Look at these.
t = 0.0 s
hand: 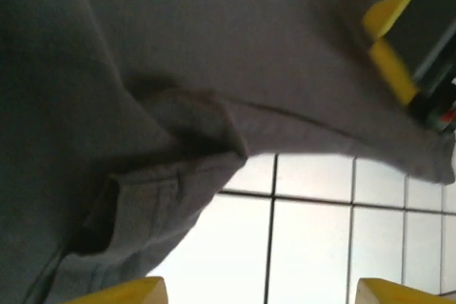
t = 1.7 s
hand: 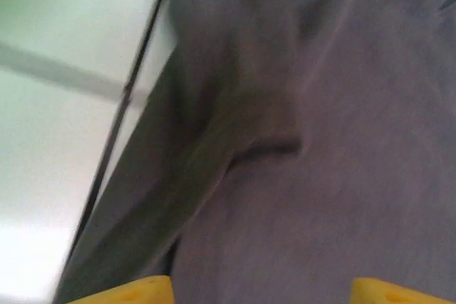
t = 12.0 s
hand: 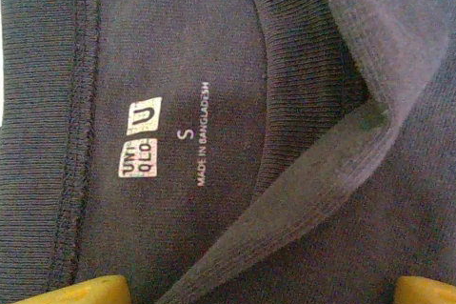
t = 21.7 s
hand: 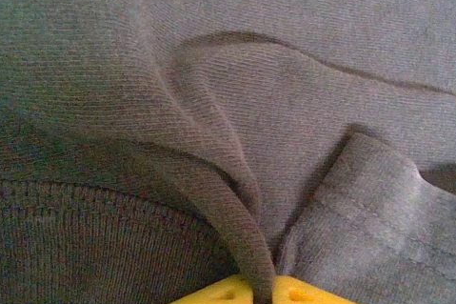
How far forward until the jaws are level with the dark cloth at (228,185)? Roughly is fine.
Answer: 2 cm.
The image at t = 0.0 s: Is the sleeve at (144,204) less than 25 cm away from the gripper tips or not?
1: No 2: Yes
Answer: 2
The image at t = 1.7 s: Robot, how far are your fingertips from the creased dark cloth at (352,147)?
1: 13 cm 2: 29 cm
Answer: 1
